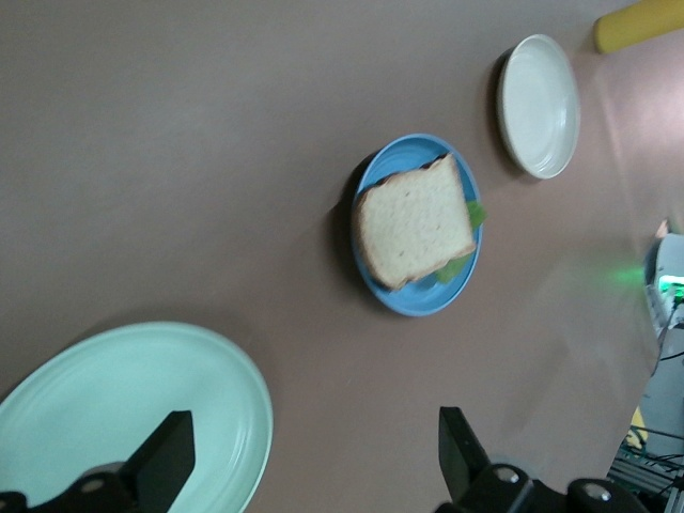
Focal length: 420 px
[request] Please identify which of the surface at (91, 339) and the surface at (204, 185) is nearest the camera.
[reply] surface at (91, 339)
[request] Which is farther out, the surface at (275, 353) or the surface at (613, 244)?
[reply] surface at (613, 244)
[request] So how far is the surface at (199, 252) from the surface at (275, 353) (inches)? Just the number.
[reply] 4.6
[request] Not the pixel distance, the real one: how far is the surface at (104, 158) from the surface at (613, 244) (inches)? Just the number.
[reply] 34.3
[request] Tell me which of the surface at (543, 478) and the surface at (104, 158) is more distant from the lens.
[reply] surface at (543, 478)
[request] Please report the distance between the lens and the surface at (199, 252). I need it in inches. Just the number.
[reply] 13.5
